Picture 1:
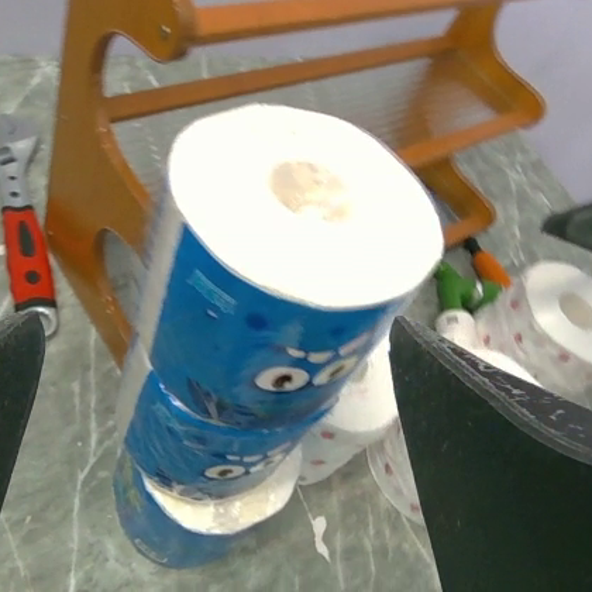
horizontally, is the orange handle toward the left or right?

Left.

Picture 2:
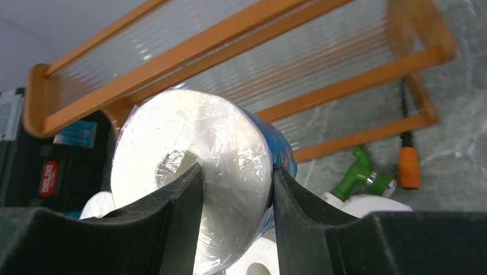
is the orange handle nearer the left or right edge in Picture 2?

Right.

